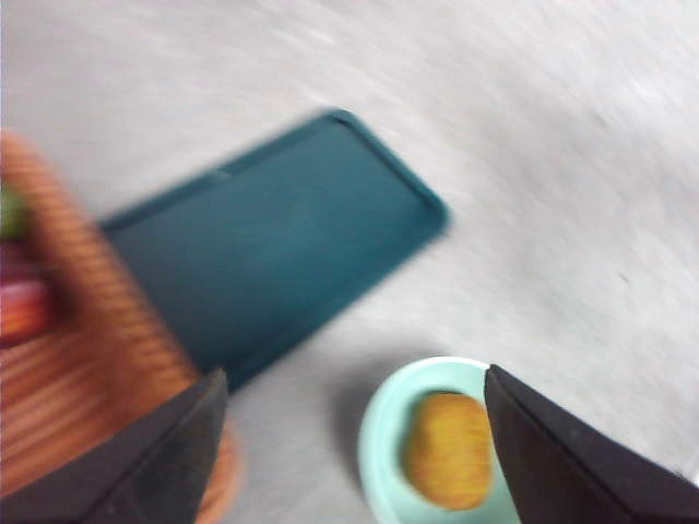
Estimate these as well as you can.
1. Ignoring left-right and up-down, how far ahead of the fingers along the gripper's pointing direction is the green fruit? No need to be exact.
19 cm
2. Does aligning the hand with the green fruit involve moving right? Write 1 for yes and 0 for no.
0
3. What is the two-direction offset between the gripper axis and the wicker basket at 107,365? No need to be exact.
Left: 16 cm, then down: 10 cm
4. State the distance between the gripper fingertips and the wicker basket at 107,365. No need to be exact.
25 cm
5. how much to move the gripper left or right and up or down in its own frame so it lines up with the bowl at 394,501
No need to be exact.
Right: 2 cm, then down: 19 cm
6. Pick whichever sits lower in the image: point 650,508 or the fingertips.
Point 650,508
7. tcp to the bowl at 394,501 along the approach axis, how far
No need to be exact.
14 cm
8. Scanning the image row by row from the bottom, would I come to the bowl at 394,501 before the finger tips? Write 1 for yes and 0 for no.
1
